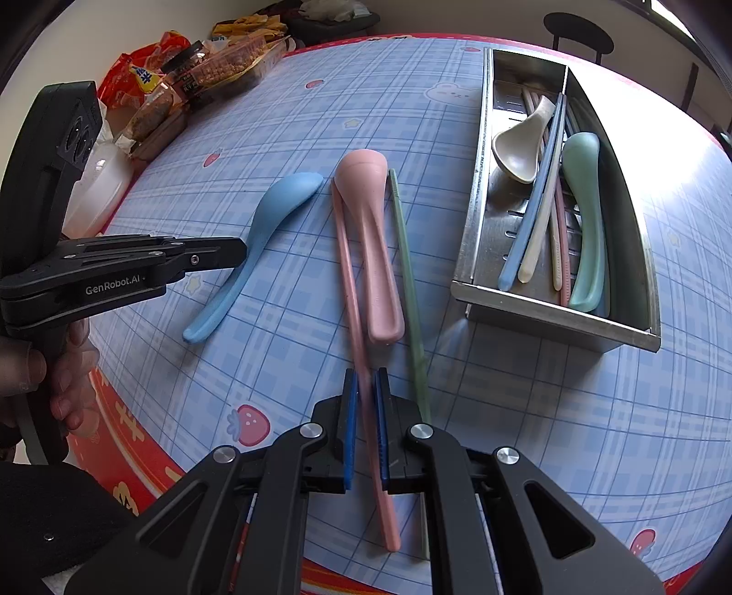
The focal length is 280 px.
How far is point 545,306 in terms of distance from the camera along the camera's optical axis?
0.085m

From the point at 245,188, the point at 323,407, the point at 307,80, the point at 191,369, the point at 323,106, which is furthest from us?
the point at 307,80

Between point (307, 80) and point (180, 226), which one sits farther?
point (307, 80)

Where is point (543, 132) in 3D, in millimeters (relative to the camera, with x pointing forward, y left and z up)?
(146, -131, 126)

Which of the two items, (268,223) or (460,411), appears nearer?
(460,411)

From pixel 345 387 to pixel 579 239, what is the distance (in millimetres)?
153

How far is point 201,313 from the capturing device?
16.2 centimetres

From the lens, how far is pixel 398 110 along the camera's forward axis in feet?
0.680

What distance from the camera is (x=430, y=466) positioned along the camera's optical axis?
0.065 m

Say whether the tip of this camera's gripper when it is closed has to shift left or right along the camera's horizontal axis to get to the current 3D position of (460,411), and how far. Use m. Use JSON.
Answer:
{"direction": "right", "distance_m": 0.043}

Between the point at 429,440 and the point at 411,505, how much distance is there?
6.2cm

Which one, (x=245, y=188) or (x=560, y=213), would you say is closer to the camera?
(x=560, y=213)

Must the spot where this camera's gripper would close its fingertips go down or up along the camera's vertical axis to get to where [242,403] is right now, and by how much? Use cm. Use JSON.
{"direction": "down", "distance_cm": 2.1}

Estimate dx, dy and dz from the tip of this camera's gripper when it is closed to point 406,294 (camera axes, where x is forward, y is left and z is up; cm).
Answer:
(0.9, -2.0, 4.1)

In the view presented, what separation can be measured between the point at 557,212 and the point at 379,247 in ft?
0.366

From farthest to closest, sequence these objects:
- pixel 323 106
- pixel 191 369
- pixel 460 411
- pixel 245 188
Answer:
pixel 323 106, pixel 245 188, pixel 191 369, pixel 460 411

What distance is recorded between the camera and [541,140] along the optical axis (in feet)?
0.483

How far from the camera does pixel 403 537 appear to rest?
0.098 metres

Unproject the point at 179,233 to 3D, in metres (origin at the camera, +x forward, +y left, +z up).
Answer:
(0.221, 0.177, 0.068)

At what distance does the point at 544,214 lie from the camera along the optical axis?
127 mm

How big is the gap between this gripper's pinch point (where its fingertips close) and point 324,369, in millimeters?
24

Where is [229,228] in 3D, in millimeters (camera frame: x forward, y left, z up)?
(200, 107, 60)

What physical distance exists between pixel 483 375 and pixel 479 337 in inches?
0.73

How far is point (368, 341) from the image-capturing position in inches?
5.46

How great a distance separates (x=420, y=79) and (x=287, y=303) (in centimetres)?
27.1

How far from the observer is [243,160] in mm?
236

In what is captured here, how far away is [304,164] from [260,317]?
0.130 meters
